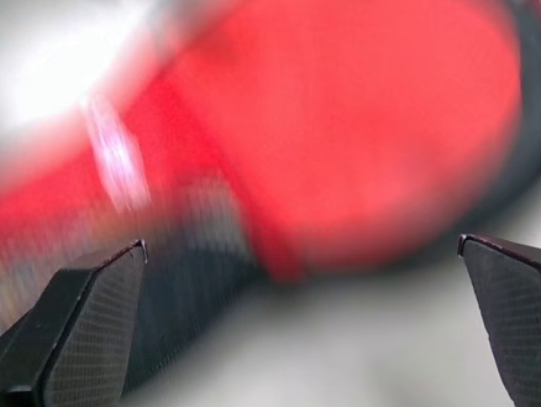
How far off is the point at (271,394) from whoever took this picture (centimetres)? Round it.
I'd estimate 18 cm.
Which object lies further away from the lens, the point at (198,379) or the point at (68,121)?
The point at (68,121) lies farther out.
Along the viewing direction, how far away is the point at (528,267) (centimetres)? Round it.
That's 8 cm.
How far off is the point at (108,292) from whoever took this picture (centimetres)? Round it.
Estimated at 8 cm.
Assess if the point at (35,345) is at a larger distance from the camera than the point at (248,355). Write 1 for yes and 0 for no.
0
what is distance between the point at (198,379) and the point at (108,292)
I need it in centimetres. Round it.
Somewhere around 11 cm.
